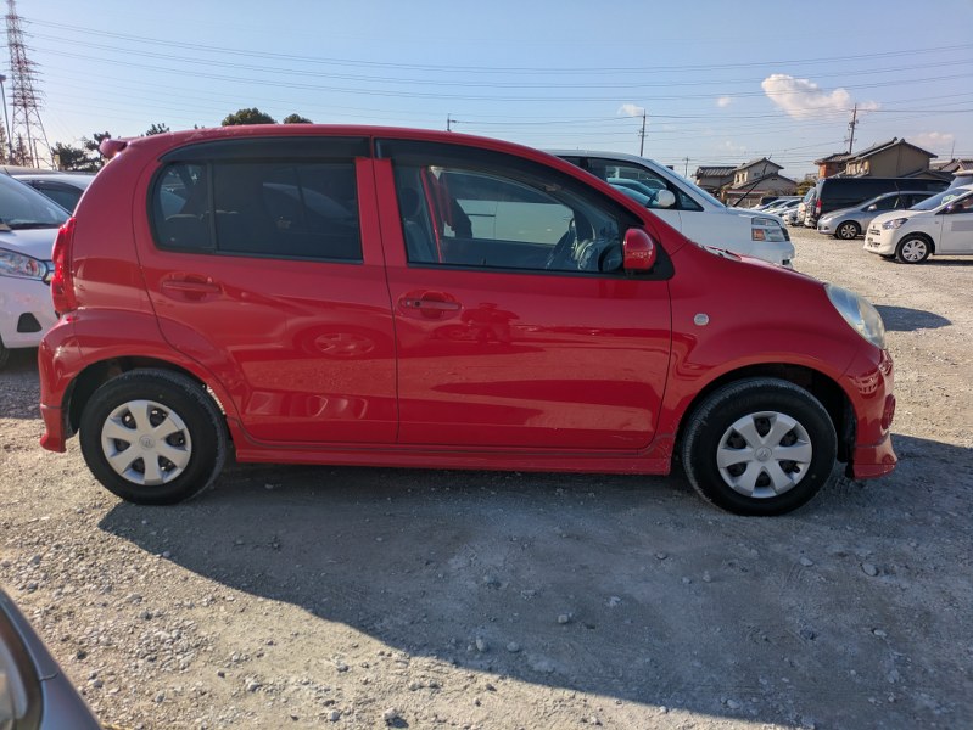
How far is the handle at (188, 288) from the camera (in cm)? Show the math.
Endpoints: (163, 288), (222, 289)
True size ≈ 22.6 cm
Size in pixels = √((222 − 163)² + (289 − 288)²) = 59 px
Focal length ≈ 700 px
Depth = focal length × true size / size in pixels = 700 × 22.6 / 59 = 268.1 cm
